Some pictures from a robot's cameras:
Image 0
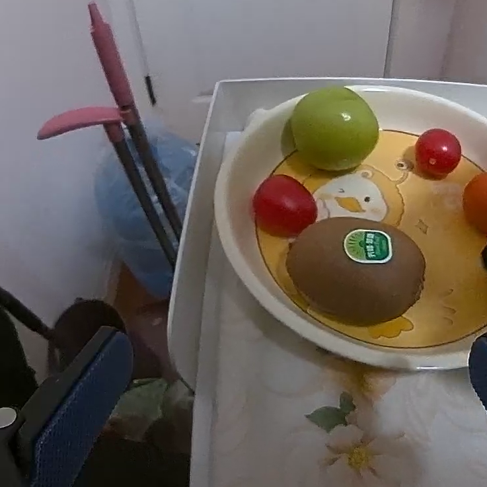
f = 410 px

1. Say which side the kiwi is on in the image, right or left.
Right.
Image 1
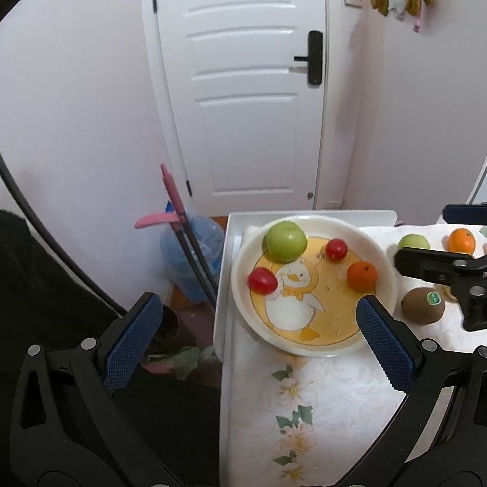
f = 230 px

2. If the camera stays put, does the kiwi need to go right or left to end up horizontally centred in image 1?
Left.
